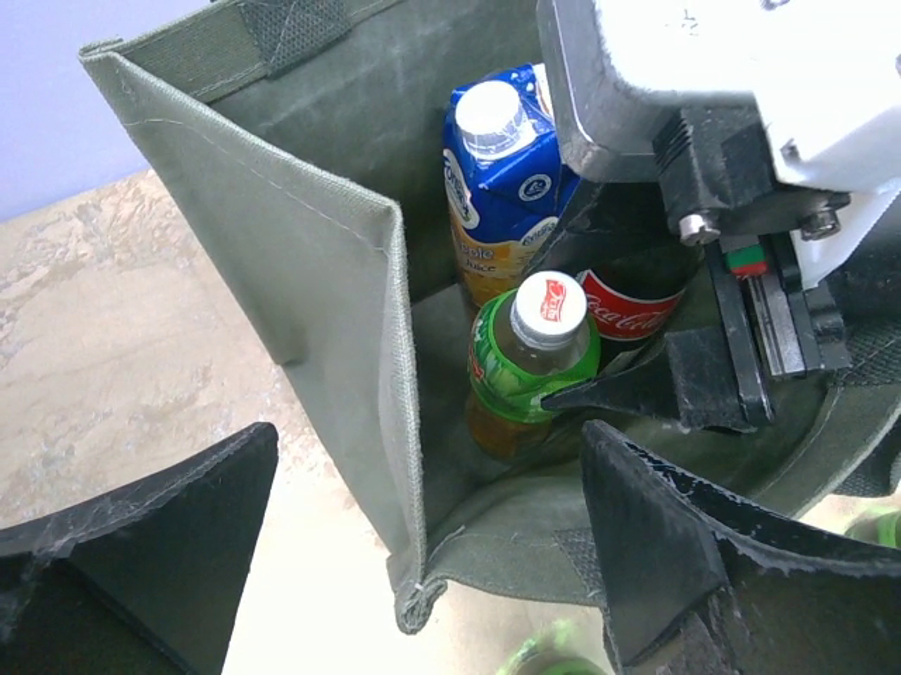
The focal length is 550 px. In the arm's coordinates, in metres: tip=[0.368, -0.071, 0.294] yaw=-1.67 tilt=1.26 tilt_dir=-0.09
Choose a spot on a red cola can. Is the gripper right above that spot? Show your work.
Red cola can: at (634, 303)
Going straight down, the gripper lands at: (450, 534)
Offset right in the picture ~ 0.093 m
Offset up in the picture ~ 0.091 m
Picture right, in the arm's axes = (cos(yaw), sin(yaw)) = (cos(-1.67), sin(-1.67)) = (-0.099, -0.995)
Picture up, in the arm's axes = (-sin(yaw), cos(yaw)) = (0.995, -0.099)
Move = offset right * picture right + offset up * picture up = 0.093 * (-0.099, -0.995) + 0.091 * (0.995, -0.099) = (0.081, -0.102) m
Target = tip + move = (0.368, -0.071) + (0.081, -0.102) = (0.449, -0.173) m
Distance to move = sqrt(0.081**2 + (-0.102)**2) = 0.130 m
Lined up (within 0.02 m)? 0.130 >= 0.02, so no
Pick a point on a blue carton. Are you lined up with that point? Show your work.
Blue carton: at (493, 169)
Going straight down, the gripper lands at: (450, 534)
Offset right in the picture ~ 0.023 m
Offset up in the picture ~ 0.129 m
Picture right, in the arm's axes = (cos(yaw), sin(yaw)) = (cos(-1.67), sin(-1.67)) = (-0.099, -0.995)
Picture up, in the arm's axes = (-sin(yaw), cos(yaw)) = (0.995, -0.099)
Move = offset right * picture right + offset up * picture up = 0.023 * (-0.099, -0.995) + 0.129 * (0.995, -0.099) = (0.126, -0.036) m
Target = tip + move = (0.368, -0.071) + (0.126, -0.036) = (0.494, -0.107) m
Distance to move = sqrt(0.126**2 + (-0.036)**2) = 0.131 m
Lined up (within 0.02 m)? 0.131 >= 0.02, so no
